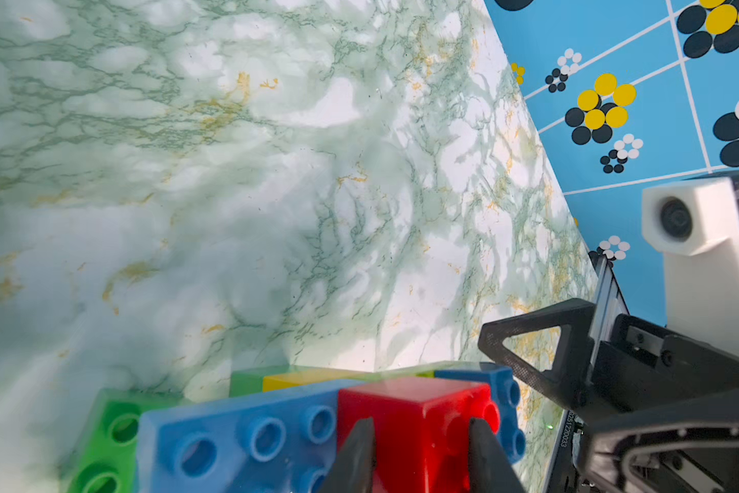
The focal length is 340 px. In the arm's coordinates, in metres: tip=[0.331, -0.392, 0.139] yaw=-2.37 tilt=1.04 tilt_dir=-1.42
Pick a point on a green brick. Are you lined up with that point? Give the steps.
Green brick: pixel (98, 481)
Where the gripper would land if it went straight down: (412, 438)
Error right in the image ≈ -0.058 m
Error up in the image ≈ -0.015 m
Image right, in the arm's axes = (cos(yaw), sin(yaw)) = (cos(-2.37), sin(-2.37)) = (-0.717, -0.697)
Image up, in the arm's axes = (-sin(yaw), cos(yaw)) = (0.697, -0.717)
Move = error right * image right + error up * image up = -0.058 * (-0.717, -0.697) + (-0.015) * (0.697, -0.717) = (0.031, 0.051) m
New position = tip + move = (0.331, -0.392) + (0.031, 0.051) = (0.362, -0.341) m
Length of the move = sqrt(0.031^2 + 0.051^2) = 0.060 m
Lined up (within 0.02 m)? 0.060 >= 0.02, so no
